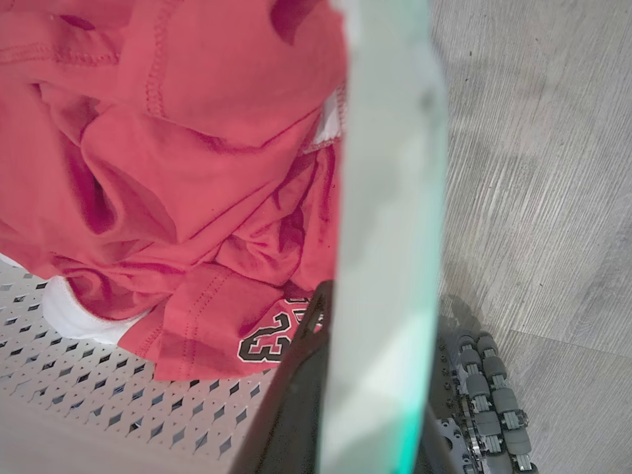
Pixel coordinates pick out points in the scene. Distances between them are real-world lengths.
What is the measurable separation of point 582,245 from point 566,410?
0.771ft

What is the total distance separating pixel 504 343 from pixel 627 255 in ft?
0.61

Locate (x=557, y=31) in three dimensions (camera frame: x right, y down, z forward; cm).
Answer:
(26.3, -22.5, 32.4)

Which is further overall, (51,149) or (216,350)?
(216,350)

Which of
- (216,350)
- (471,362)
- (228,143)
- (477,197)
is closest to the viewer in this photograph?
(228,143)

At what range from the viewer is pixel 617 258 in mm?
364

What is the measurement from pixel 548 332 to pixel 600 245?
128 mm

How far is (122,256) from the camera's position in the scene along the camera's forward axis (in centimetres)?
17.3

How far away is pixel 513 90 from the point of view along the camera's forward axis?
35.1 cm

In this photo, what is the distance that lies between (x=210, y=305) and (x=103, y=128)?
0.10 meters

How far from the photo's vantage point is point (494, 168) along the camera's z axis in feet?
1.24

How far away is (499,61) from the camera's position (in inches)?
13.64

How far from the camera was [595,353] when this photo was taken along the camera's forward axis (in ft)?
1.28

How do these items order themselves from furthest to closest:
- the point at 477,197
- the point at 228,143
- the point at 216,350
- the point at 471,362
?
the point at 477,197 → the point at 471,362 → the point at 216,350 → the point at 228,143

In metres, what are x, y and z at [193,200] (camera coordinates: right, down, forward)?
(-0.055, -0.017, 0.150)

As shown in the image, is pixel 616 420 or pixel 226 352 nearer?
pixel 226 352

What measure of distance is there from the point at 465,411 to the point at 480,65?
1.205 ft

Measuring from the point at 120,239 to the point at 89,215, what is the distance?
1.7 centimetres

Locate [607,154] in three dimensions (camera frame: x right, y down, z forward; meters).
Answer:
(0.336, -0.096, 0.342)

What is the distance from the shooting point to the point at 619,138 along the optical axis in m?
0.34

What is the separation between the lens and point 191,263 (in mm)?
178

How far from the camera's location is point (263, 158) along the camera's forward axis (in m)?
0.14

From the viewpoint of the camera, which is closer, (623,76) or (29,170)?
(29,170)
